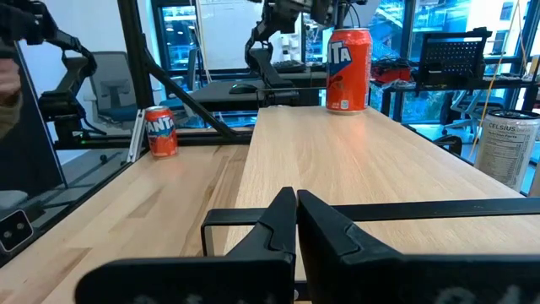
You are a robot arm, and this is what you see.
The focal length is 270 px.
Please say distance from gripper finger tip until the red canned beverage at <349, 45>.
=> 13.2 in
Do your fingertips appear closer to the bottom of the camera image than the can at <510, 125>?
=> yes
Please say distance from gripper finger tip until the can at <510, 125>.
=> 14.7 in
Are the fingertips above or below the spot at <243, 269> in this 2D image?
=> above
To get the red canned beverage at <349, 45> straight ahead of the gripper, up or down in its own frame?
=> up
